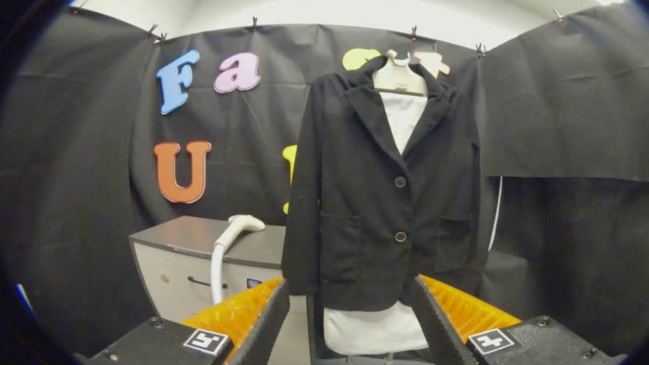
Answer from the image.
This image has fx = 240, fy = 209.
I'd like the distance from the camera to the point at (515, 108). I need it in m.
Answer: Approx. 0.707 m.
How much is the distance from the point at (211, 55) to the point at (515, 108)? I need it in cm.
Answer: Approx. 139.2 cm.
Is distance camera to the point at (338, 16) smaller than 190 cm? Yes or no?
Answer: Yes.
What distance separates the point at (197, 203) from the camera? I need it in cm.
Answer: Approx. 98.1 cm.
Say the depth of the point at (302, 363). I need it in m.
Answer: Approx. 0.529 m.
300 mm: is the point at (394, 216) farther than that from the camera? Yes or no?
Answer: Yes.
